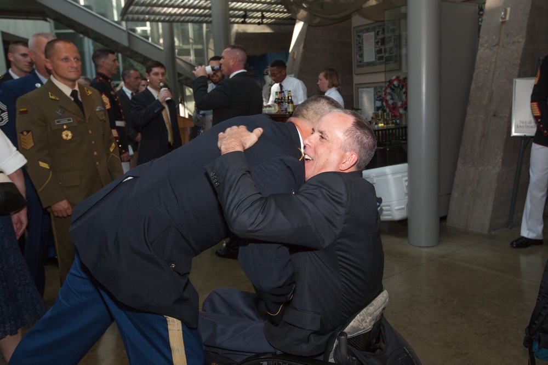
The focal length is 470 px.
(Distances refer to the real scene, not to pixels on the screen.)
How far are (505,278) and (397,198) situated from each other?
4.46 feet

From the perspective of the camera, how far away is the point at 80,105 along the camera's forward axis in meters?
3.31

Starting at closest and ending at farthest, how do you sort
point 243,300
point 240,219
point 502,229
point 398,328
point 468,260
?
point 240,219 → point 243,300 → point 398,328 → point 468,260 → point 502,229

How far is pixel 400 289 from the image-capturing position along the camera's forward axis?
360 cm

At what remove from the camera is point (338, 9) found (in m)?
8.01

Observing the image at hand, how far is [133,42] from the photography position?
14141 mm

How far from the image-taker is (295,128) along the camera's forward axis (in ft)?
6.44

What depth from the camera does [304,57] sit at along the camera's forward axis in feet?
31.8

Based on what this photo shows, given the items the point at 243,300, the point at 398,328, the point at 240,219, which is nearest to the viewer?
the point at 240,219

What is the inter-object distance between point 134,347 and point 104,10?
13.2 meters

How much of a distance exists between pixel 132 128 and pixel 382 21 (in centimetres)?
492

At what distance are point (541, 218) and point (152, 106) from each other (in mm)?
3851

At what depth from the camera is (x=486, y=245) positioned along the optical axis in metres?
4.52

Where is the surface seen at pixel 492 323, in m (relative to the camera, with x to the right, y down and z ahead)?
(1.41, 0.91, 3.01)

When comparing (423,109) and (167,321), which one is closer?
(167,321)

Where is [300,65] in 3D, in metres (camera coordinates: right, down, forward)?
(0.55, -2.42, 9.67)

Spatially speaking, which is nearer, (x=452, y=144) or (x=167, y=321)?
(x=167, y=321)

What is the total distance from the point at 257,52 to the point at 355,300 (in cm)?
1362

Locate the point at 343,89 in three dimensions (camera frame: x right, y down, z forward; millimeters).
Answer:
(1459, -1945, 9750)

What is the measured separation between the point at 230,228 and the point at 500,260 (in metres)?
3.34

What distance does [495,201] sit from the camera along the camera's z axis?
16.0 feet

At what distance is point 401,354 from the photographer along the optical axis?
68.2 inches

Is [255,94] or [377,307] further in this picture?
[255,94]
